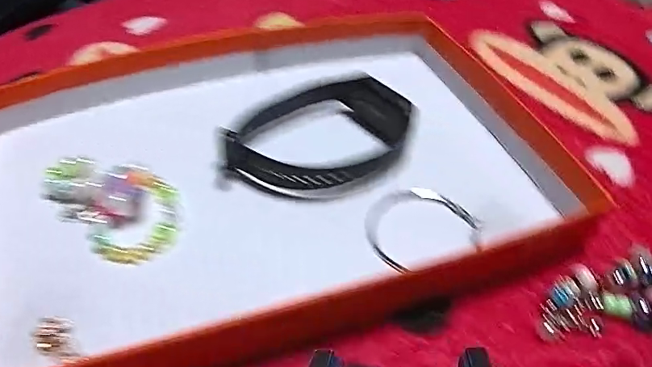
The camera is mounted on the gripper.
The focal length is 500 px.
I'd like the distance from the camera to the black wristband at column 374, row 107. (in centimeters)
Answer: The black wristband at column 374, row 107 sits about 25.7 cm away.
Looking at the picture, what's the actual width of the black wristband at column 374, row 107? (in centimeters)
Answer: Maybe 9.6 cm.
